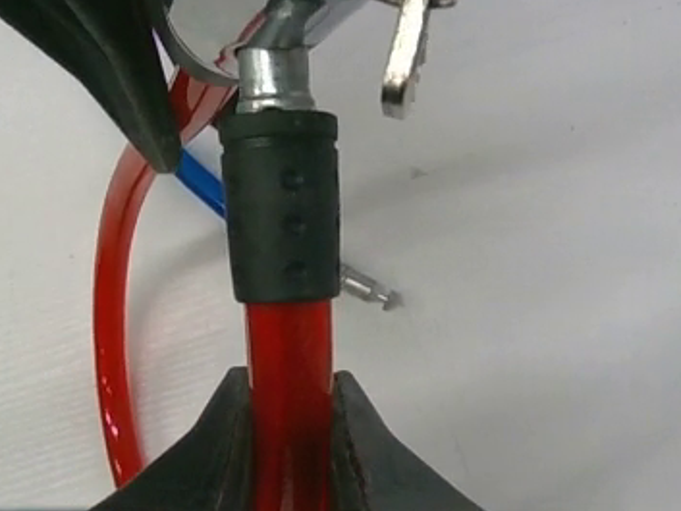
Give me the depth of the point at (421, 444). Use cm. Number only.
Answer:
29.9
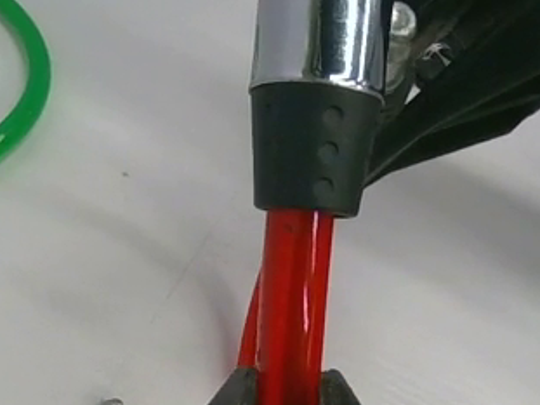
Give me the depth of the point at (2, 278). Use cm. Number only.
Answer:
31.7
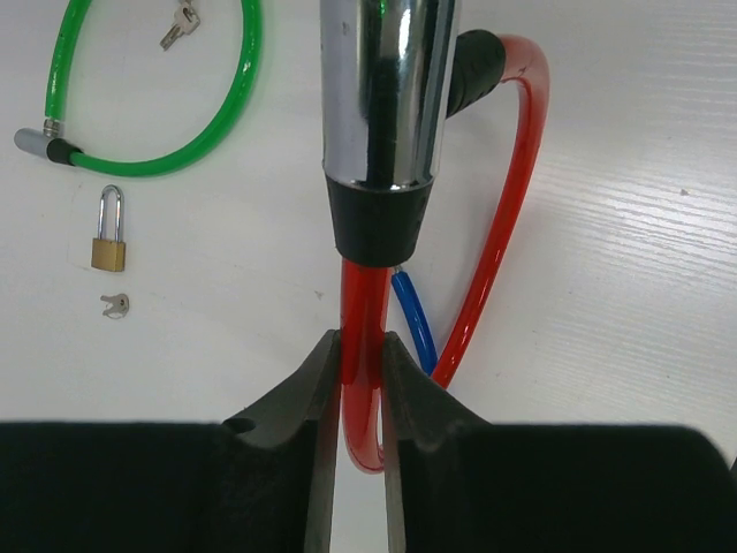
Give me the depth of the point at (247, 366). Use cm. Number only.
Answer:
35.5
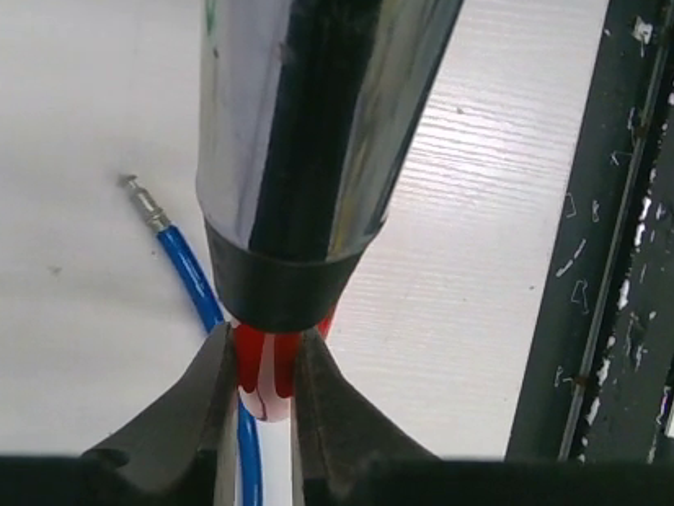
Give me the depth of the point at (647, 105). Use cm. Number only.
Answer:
37.0
